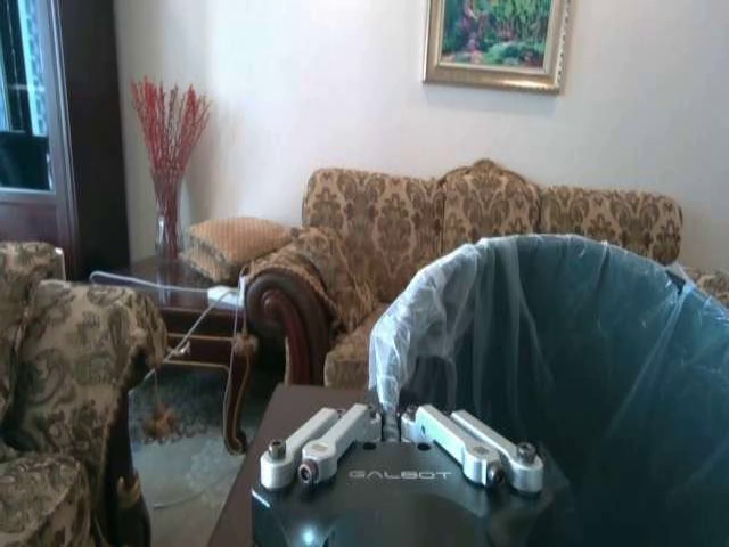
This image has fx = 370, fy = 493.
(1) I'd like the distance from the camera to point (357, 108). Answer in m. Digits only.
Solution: 2.283
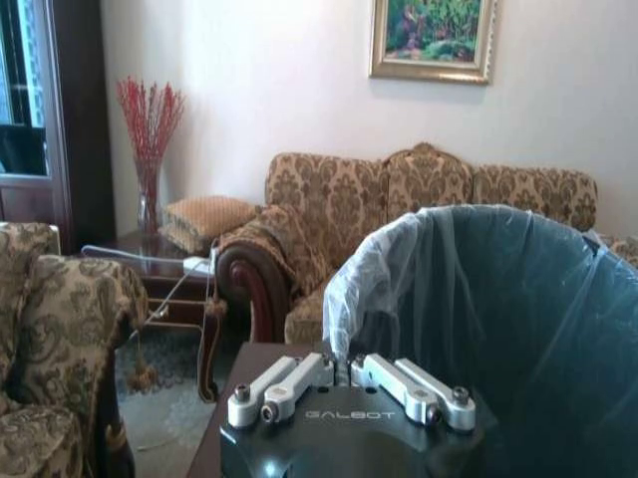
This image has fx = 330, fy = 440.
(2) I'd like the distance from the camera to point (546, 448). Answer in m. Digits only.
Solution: 0.264
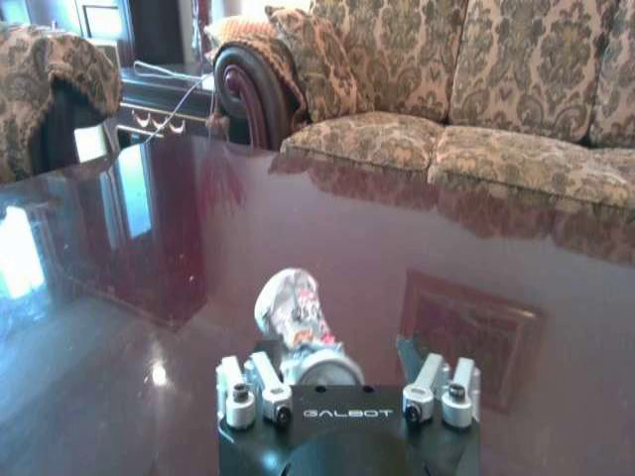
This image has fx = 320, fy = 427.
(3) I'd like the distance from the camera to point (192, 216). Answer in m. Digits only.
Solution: 0.517
